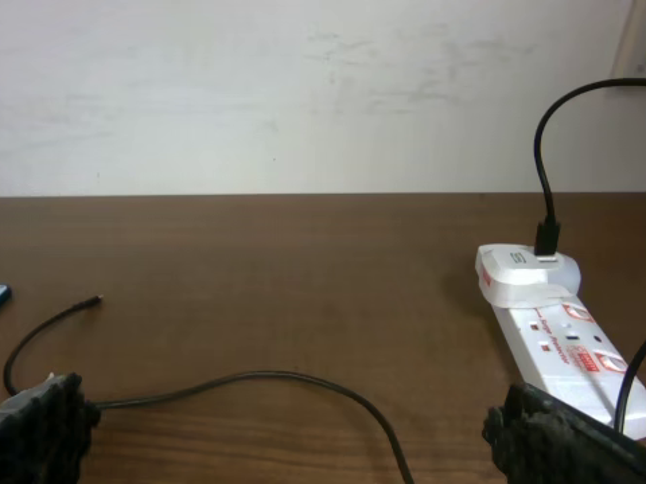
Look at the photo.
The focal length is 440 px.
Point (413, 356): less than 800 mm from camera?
yes
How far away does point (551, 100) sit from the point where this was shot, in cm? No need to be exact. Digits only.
56
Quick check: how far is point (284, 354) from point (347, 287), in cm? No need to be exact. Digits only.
11
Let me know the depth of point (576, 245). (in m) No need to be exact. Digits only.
0.49
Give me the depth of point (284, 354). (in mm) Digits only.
349
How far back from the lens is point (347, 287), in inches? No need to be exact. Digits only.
17
